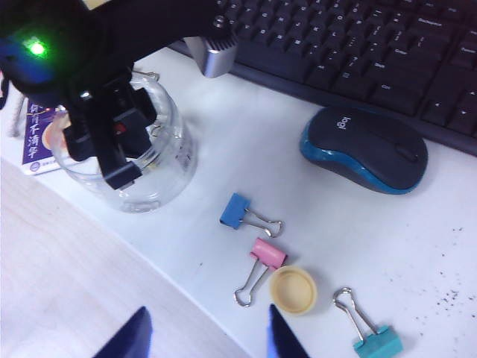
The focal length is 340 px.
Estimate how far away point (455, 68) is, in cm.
28.0
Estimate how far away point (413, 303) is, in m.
0.229
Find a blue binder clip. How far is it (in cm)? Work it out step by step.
Location: (237, 208)
Edge pixels: (225, 206), (280, 234)
Apparent size = √((280 − 225)² + (234 − 206)²) = 62 px
Real size ≈ 4.8 cm
Distance = focal length × real size / apparent size = 340 × 4.8 / 62 = 26.3 cm
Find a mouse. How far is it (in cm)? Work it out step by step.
Location: (370, 148)
Edge pixels: (309, 121), (423, 172)
Apparent size = √((423 − 309)² + (172 − 121)²) = 125 px
Real size ≈ 9.4 cm
Distance = focal length × real size / apparent size = 340 × 9.4 / 125 = 25.6 cm
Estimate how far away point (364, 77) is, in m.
0.293
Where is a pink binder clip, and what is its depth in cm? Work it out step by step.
Location: (264, 253)
Edge pixels: (239, 304), (272, 246)
Apparent size = √((272 − 239)² + (304 − 246)²) = 67 px
Real size ≈ 4.8 cm
Distance = focal length × real size / apparent size = 340 × 4.8 / 67 = 24.4 cm
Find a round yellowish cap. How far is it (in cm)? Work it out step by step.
Location: (294, 291)
Edge pixels: (270, 290), (316, 290)
Apparent size = 316 − 270 = 46 px
Real size ≈ 3.2 cm
Distance = focal length × real size / apparent size = 340 × 3.2 / 46 = 23.7 cm
